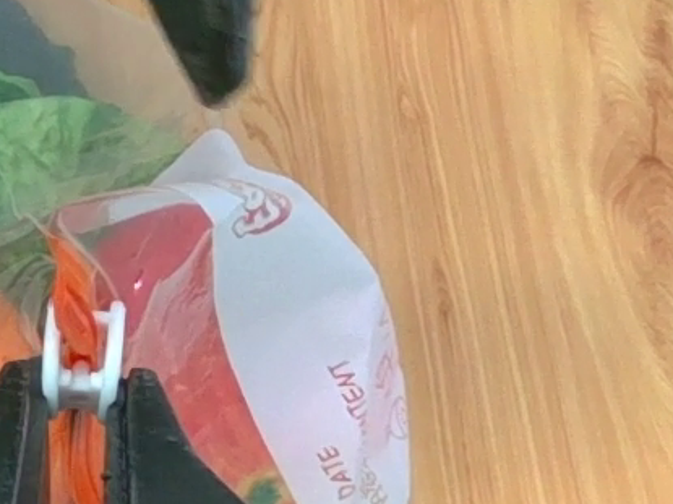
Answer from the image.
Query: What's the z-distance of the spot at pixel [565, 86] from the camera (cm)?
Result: 49.1
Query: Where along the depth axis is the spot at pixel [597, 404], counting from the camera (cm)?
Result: 46.1
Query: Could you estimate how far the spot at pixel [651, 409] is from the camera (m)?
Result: 0.469
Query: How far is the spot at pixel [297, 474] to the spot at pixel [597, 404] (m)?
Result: 0.278
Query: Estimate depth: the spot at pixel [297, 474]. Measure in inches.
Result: 8.1
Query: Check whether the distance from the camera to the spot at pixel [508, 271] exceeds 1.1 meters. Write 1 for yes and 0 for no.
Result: 0
